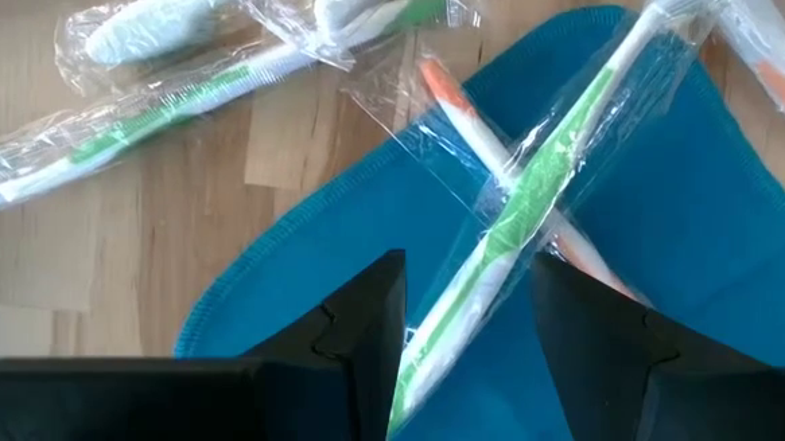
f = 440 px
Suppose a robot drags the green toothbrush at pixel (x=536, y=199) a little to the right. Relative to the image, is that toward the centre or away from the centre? away from the centre
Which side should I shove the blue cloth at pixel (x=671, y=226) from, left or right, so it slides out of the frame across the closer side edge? left
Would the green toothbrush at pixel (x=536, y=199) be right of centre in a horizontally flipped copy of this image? no
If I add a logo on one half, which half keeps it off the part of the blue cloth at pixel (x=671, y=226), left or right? left
